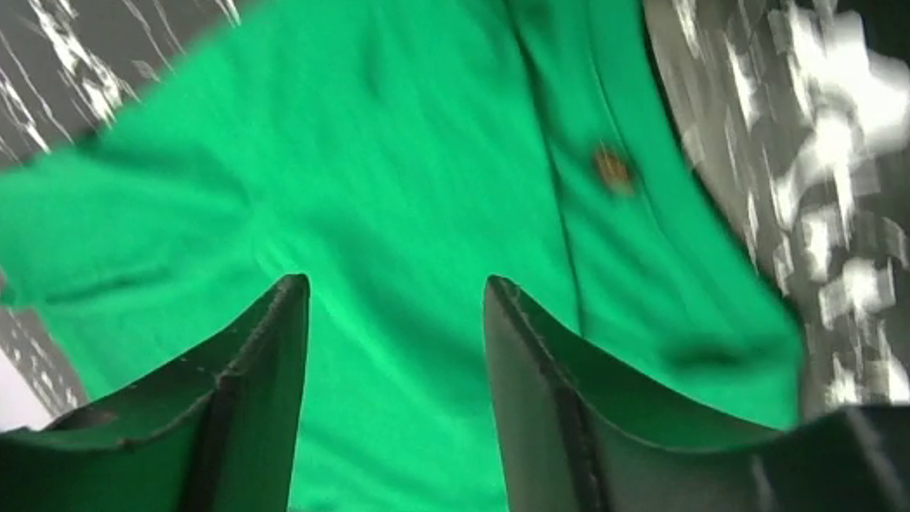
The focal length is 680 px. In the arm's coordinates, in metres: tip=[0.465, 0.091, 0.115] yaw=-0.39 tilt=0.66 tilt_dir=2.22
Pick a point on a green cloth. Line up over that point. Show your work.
Green cloth: pixel (389, 134)
Going straight down, the gripper lands at: (569, 122)
Offset right in the picture ≈ -0.070 m
Offset up in the picture ≈ -0.021 m
Picture right, in the arm's axes = (cos(yaw), sin(yaw)) = (cos(-0.39), sin(-0.39)) = (0.925, -0.380)
Picture up, in the arm's axes = (-sin(yaw), cos(yaw)) = (0.380, 0.925)
Move = offset right · picture right + offset up · picture up = -0.070 · (0.925, -0.380) + (-0.021) · (0.380, 0.925) = (-0.073, 0.007) m
Goal = tip + move = (0.465, 0.091) + (-0.073, 0.007) = (0.392, 0.098) m
Length of the move = √((-0.073)² + 0.007²) = 0.073 m
Lined up already (within 0.02 m)? 0.073 ≥ 0.02, so no
